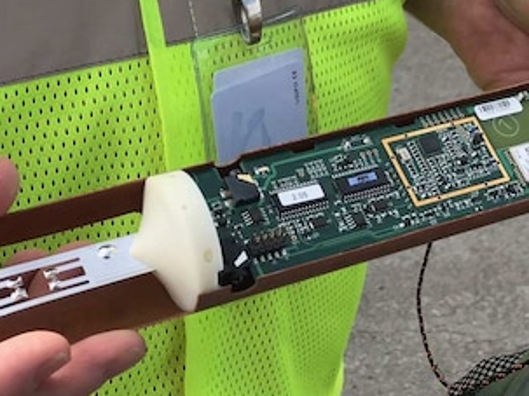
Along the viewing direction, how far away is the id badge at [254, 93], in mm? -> 681
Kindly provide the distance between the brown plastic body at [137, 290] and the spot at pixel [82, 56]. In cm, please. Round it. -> 10
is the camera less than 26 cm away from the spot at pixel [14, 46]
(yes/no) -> no
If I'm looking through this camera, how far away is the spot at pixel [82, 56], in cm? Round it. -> 63
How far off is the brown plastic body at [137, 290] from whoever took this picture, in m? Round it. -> 0.61
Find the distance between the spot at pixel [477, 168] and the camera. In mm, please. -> 677
